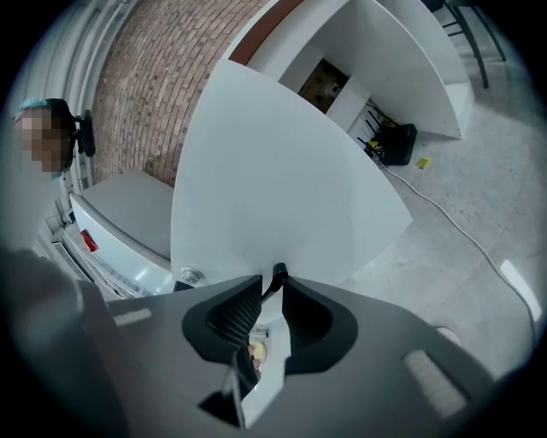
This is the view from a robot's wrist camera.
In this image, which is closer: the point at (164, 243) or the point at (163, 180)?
point at (164, 243)
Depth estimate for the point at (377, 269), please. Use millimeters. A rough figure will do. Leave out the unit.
420
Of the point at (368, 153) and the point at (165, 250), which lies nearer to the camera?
point at (165, 250)
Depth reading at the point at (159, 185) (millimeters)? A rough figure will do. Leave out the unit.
696
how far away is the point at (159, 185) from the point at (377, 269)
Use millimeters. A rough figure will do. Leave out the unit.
1299
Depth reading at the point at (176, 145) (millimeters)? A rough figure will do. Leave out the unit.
672
